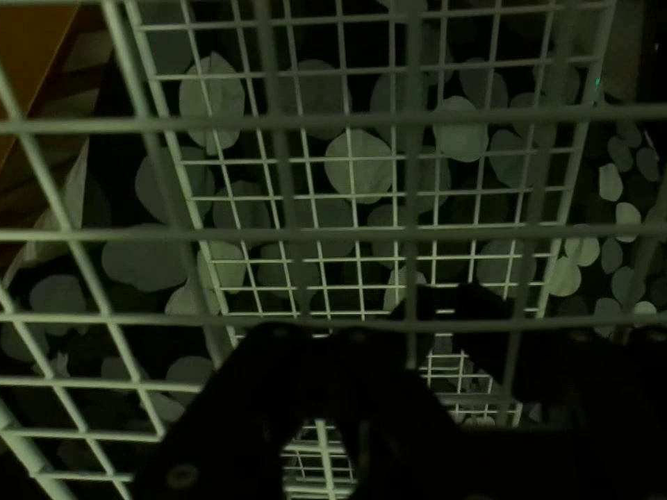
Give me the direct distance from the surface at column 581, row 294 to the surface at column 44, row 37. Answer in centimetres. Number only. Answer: 70.1
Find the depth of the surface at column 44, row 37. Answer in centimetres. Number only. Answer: 50.2
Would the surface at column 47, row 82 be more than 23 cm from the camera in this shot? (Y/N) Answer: Y
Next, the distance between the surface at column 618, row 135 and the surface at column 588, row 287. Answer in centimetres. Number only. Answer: 23.3
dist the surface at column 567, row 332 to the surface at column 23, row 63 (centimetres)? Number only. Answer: 56.9
